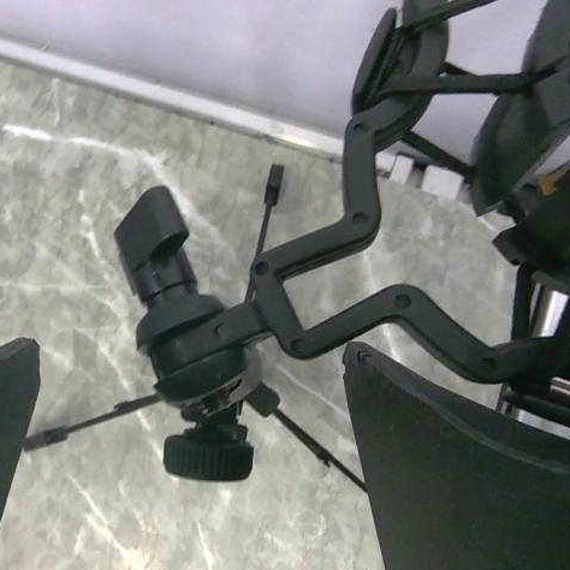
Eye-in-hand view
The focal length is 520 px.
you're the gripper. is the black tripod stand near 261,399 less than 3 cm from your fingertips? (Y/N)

N

